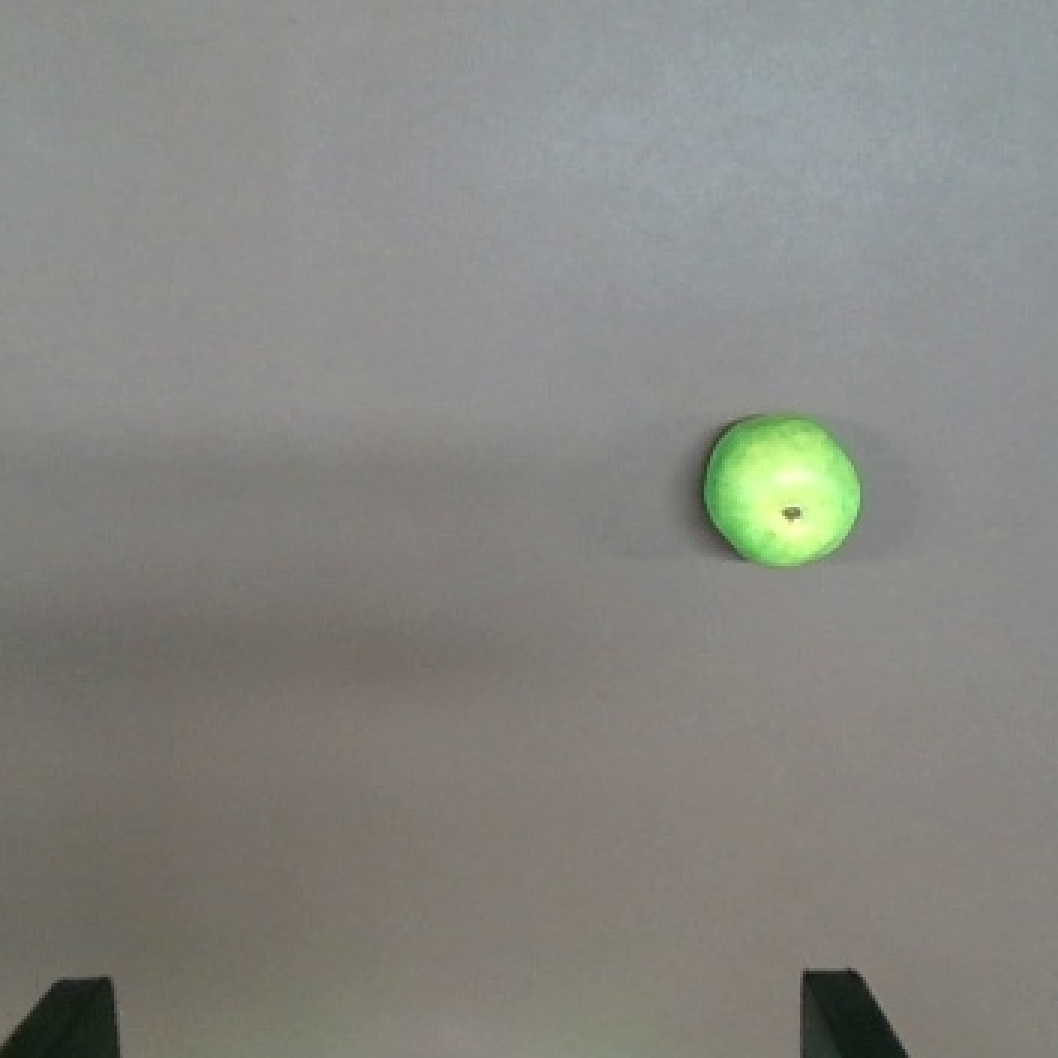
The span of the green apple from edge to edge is 3.1 in.
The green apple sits 22.7 in from the camera.
